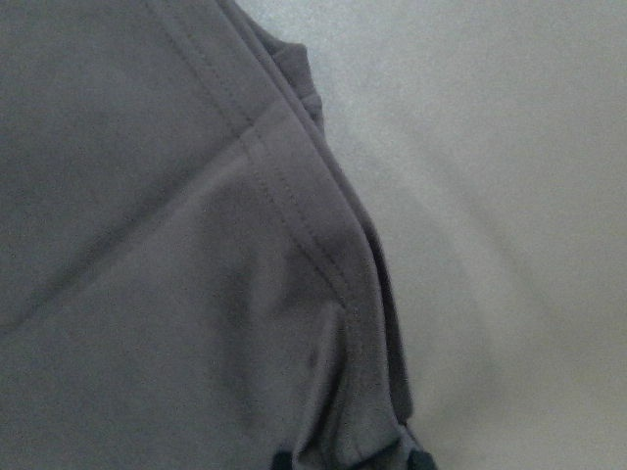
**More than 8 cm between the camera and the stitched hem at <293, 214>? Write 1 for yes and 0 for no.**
1

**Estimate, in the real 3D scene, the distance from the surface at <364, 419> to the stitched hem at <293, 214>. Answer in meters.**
About 0.069 m

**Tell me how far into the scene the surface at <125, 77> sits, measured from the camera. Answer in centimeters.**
About 16.0 cm

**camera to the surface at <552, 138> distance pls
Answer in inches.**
About 6.3 in

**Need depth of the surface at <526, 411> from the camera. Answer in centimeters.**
About 15.2 cm

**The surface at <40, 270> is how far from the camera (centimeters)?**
About 15.5 cm

